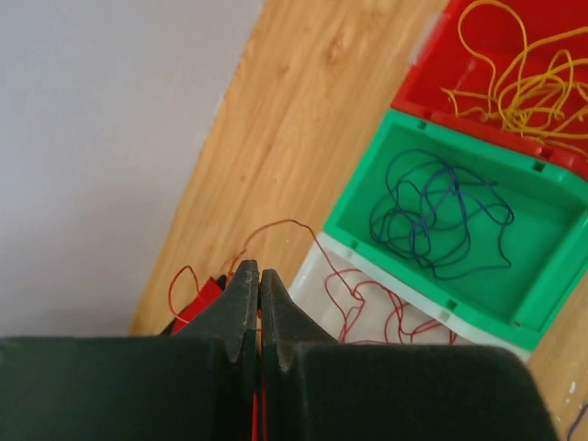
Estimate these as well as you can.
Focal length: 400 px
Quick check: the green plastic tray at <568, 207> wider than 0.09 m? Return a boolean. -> true
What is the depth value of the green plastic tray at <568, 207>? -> 29.5 cm
